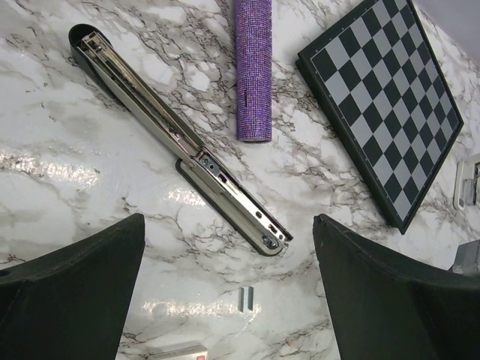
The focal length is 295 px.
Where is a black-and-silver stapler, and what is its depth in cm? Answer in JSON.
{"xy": [181, 143], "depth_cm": 27.3}
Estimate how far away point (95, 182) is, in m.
0.255
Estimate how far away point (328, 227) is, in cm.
12.4
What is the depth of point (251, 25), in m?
0.310
